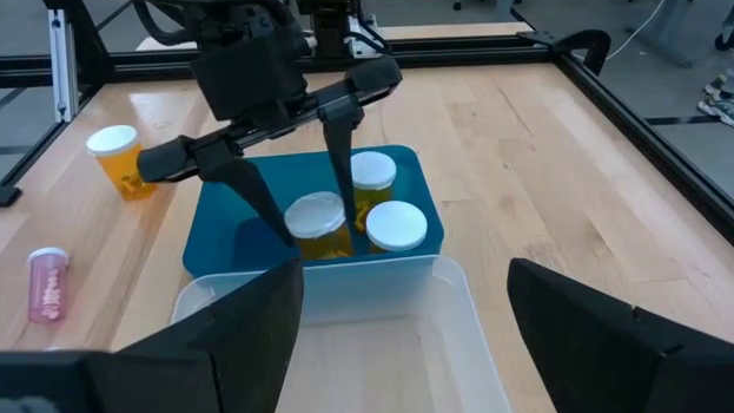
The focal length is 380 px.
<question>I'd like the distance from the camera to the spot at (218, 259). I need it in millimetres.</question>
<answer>315 mm</answer>
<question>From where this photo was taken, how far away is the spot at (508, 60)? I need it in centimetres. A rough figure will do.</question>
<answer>62 cm</answer>
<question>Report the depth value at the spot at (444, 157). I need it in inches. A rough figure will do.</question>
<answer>18 in</answer>
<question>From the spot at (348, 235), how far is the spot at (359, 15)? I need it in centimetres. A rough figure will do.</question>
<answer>43 cm</answer>
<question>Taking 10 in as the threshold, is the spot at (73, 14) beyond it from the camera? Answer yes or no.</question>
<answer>yes</answer>
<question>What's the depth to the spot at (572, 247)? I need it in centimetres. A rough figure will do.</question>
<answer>35 cm</answer>
